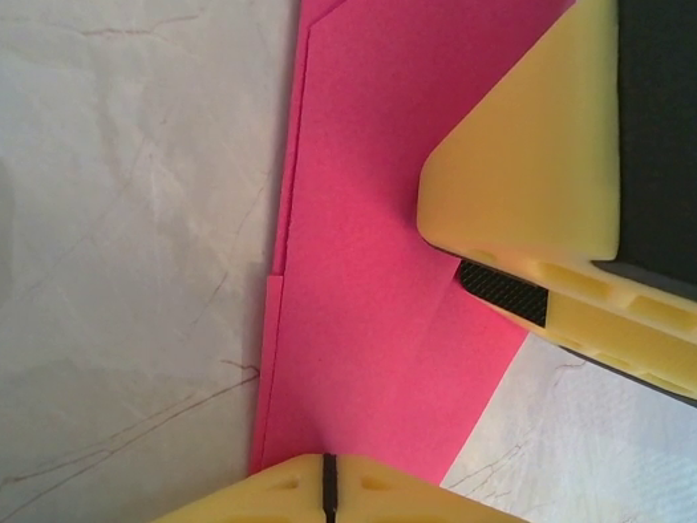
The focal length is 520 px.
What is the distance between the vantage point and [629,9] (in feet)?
0.215

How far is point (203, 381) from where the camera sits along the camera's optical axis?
0.078 meters

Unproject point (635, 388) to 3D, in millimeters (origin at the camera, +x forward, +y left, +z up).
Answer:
(198, -108, -48)

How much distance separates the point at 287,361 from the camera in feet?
0.286

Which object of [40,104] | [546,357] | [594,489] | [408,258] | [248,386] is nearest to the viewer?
[40,104]

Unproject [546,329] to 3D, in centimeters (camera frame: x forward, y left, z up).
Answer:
(11.8, -4.4, -1.5)

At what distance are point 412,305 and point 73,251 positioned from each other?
63 mm

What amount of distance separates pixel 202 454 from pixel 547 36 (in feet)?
0.256

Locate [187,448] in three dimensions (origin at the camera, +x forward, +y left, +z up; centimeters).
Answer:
(7.7, 2.4, -2.8)

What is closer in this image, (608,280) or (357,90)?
(608,280)

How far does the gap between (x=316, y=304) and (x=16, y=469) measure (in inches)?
1.95

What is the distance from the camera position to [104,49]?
67 mm

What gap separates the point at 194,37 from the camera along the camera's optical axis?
7.5cm

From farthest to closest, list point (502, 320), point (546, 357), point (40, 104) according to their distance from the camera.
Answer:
point (546, 357) > point (502, 320) > point (40, 104)

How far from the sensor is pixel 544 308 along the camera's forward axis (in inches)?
4.65

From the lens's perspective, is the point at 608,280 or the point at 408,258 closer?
the point at 608,280

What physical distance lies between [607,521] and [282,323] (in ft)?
0.555

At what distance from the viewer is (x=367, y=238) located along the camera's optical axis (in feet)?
0.318

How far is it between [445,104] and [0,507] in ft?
0.329

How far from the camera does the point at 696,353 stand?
0.109 meters

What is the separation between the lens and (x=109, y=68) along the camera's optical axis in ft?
0.221

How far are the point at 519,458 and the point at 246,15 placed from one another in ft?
0.421

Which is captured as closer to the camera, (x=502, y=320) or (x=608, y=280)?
(x=608, y=280)
